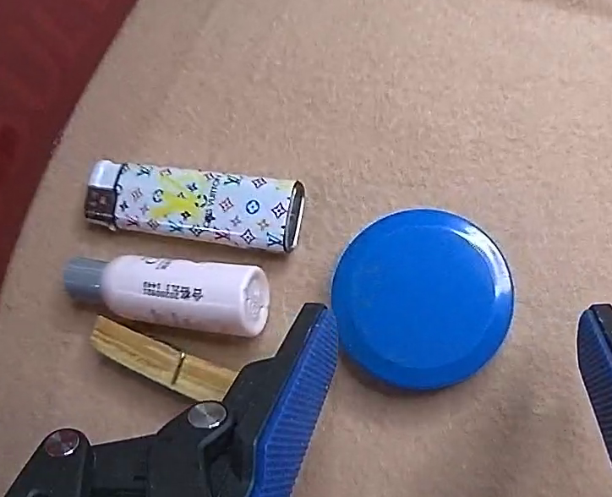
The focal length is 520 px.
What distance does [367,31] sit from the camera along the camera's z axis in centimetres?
17.6

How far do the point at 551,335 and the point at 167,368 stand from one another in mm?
111

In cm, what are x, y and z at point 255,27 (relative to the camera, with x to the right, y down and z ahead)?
(-2.3, -8.3, 18.9)

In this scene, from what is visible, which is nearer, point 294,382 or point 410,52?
point 294,382

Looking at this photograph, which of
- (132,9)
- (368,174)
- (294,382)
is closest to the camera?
(294,382)

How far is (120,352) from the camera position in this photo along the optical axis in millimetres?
155

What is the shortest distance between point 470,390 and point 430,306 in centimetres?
2.8

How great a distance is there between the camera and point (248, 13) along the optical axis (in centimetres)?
19.3

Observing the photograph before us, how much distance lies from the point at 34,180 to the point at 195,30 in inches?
3.56

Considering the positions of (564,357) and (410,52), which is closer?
(564,357)

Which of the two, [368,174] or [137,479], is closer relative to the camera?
[137,479]

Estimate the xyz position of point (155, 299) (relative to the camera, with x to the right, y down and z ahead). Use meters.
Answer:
(-0.045, 0.015, 0.149)

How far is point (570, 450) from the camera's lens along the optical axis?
0.124 m

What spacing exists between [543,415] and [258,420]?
87mm

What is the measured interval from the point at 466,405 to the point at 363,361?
32mm

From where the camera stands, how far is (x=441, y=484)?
5.20 inches

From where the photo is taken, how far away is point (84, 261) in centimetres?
16.4

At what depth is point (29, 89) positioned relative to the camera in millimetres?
176

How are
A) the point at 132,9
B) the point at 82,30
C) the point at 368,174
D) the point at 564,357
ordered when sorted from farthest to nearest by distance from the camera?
1. the point at 132,9
2. the point at 82,30
3. the point at 368,174
4. the point at 564,357

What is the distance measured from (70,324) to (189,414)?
113mm

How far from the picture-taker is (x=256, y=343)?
0.513ft

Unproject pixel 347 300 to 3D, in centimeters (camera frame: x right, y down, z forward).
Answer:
(1.1, 1.4, 13.9)

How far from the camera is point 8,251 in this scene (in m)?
0.191
